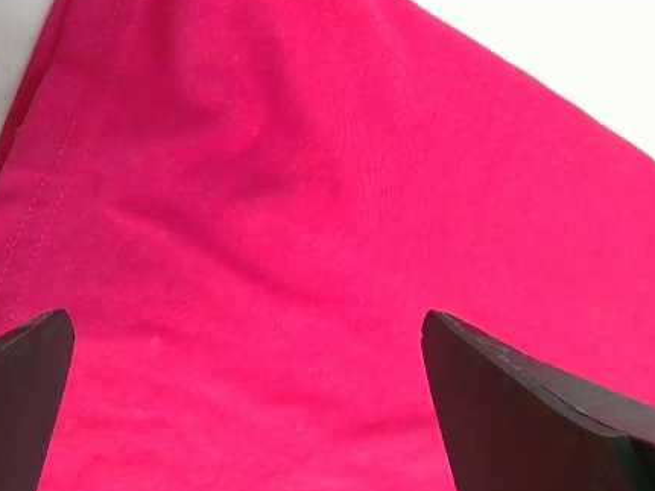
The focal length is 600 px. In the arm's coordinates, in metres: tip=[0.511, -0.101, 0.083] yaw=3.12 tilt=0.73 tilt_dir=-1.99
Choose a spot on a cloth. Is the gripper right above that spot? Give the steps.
Cloth: at (266, 163)
Going straight down, the gripper lands at: (185, 265)
Error right in the picture: about 0.029 m
Error up in the picture: about 0.035 m
Picture right, in the arm's axes = (cos(yaw), sin(yaw)) = (cos(3.12), sin(3.12)) = (-1.000, 0.022)
Picture up, in the arm's axes = (-sin(yaw), cos(yaw)) = (-0.022, -1.000)
Move = error right * picture right + error up * picture up = 0.029 * (-1.000, 0.022) + 0.035 * (-0.022, -1.000) = (-0.030, -0.034) m
Goal = tip + move = (0.511, -0.101) + (-0.030, -0.034) = (0.481, -0.135) m
Distance to move = sqrt((-0.030)^2 + (-0.034)^2) = 0.045 m
Lined up (within 0.02 m)? 0.045 >= 0.02, so no
